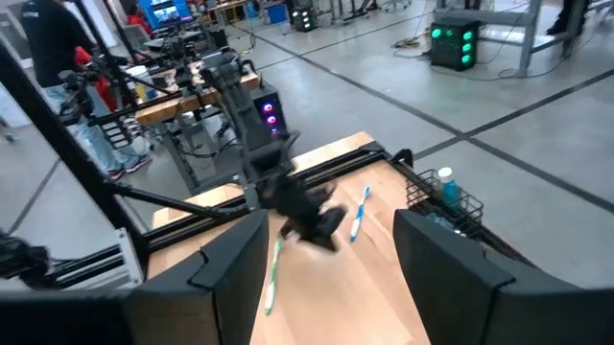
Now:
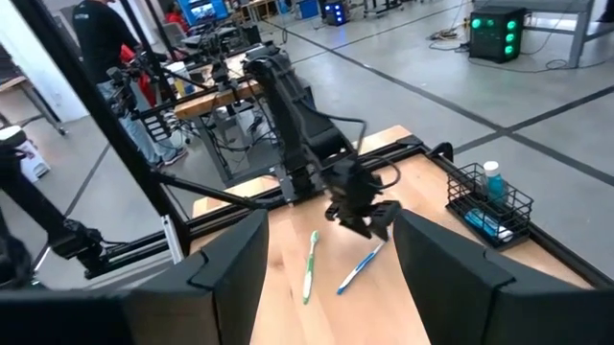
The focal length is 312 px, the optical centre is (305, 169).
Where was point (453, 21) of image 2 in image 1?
[415, 30]
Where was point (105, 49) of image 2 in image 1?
[58, 50]
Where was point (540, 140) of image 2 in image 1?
[495, 144]
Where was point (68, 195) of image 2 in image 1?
[16, 209]
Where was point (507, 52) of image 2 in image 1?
[464, 61]
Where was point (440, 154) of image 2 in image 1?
[401, 160]
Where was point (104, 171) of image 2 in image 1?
[57, 181]
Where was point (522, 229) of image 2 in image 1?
[475, 232]
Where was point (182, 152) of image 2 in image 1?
[146, 159]
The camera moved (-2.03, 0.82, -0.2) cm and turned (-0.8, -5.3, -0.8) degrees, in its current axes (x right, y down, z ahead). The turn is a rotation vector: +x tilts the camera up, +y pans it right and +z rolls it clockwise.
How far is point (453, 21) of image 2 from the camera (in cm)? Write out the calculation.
Match in image 1: (415, 30)
Lens distortion: small
With the camera's turn undone = (415, 30) rotated by (0.8, 5.3, 0.8) degrees = (452, 21)
Parallax in x = 452 - 453 = -1 px, too small to triangulate
Depth ~ 484.9 cm
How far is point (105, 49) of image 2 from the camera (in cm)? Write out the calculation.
Match in image 1: (58, 50)
Lens distortion: small
With the camera's turn undone = (58, 50) rotated by (0.8, 5.3, 0.8) degrees = (102, 50)
Parallax in x = 102 - 105 = -3 px, too small to triangulate
Depth ~ 234.3 cm
